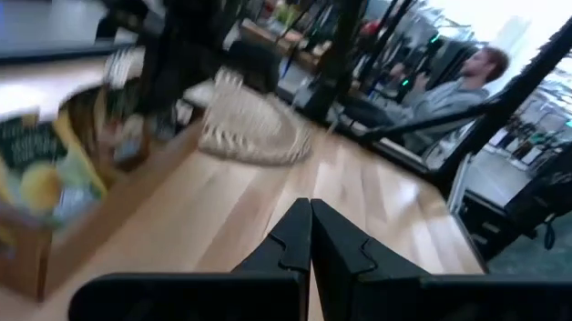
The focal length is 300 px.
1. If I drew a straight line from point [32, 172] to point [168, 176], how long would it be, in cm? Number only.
14.4
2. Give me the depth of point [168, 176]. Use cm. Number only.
32.5
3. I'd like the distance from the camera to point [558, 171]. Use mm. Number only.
672
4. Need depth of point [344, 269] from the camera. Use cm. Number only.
6.4
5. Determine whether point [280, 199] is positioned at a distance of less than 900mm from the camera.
yep
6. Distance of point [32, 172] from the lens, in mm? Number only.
184
